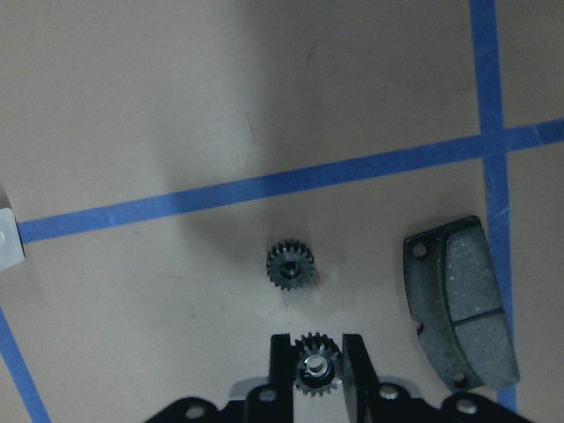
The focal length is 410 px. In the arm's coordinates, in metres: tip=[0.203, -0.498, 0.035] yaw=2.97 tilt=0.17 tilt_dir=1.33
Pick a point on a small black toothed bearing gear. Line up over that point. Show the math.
Small black toothed bearing gear: at (291, 268)
Spot straight below the gripper: (315, 359)
Gap right in the image: about -0.009 m
Gap up in the image: about 0.025 m
Image right, in the arm's axes = (cos(yaw), sin(yaw)) = (cos(2.97), sin(2.97)) = (-0.985, 0.171)
Image up, in the arm's axes = (-sin(yaw), cos(yaw)) = (-0.171, -0.985)
Move = gap right * image right + gap up * image up = -0.009 * (-0.985, 0.171) + 0.025 * (-0.171, -0.985) = (0.005, -0.026) m
Goal = tip + move = (0.203, -0.498) + (0.005, -0.026) = (0.208, -0.524) m
Length of the move = sqrt(0.005^2 + (-0.026)^2) = 0.026 m
Already lined up (within 0.02 m)? 0.026 >= 0.02, so no
